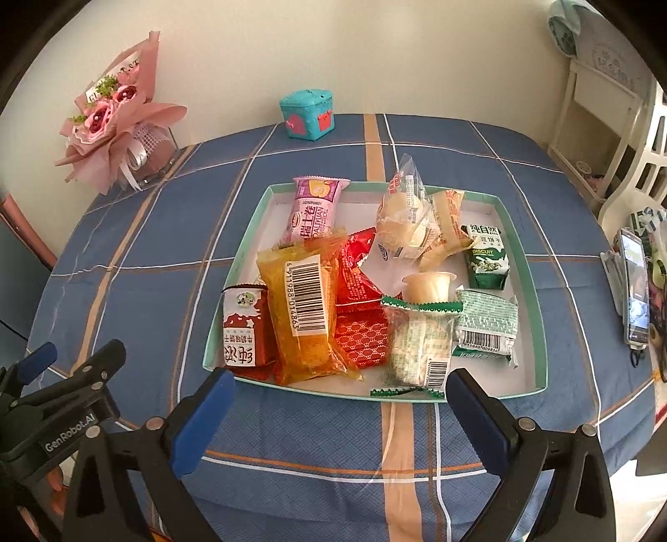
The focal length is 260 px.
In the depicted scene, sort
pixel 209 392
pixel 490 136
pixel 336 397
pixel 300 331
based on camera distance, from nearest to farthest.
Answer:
1. pixel 209 392
2. pixel 300 331
3. pixel 336 397
4. pixel 490 136

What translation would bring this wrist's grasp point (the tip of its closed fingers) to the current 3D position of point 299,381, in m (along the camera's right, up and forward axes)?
(-0.030, -0.030, 0.057)

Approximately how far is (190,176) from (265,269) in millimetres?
386

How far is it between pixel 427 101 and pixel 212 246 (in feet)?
1.70

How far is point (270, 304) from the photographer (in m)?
0.17

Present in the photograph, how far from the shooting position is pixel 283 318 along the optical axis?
0.548ft

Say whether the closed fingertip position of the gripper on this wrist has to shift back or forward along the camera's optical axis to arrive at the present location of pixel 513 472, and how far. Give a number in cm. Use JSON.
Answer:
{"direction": "back", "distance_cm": 8.8}

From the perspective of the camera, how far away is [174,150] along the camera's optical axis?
0.47 m

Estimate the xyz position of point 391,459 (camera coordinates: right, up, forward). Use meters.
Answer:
(0.041, -0.128, 0.166)

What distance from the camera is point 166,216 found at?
349mm

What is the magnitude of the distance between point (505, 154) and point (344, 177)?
334 millimetres

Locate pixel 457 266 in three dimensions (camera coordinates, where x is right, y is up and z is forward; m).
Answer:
(0.123, 0.029, 0.244)

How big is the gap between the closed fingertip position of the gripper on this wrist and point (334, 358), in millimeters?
38

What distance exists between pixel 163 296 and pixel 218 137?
1.484 feet

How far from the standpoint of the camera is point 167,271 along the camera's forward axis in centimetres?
28.7

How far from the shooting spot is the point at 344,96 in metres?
0.43

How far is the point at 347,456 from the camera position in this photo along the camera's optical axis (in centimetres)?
17.0

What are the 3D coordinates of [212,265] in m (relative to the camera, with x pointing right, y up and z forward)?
(-0.151, 0.034, 0.282)

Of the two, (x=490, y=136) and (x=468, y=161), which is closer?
(x=468, y=161)

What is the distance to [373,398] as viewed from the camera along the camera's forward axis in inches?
6.56

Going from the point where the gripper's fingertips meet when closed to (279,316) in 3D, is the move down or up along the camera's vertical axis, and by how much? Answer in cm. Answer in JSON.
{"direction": "up", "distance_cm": 2.1}

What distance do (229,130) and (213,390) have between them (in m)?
0.62

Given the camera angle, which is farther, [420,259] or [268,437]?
[420,259]

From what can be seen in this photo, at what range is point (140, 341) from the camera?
238mm

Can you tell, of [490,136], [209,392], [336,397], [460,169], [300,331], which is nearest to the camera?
[209,392]

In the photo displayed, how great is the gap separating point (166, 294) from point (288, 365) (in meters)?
0.21
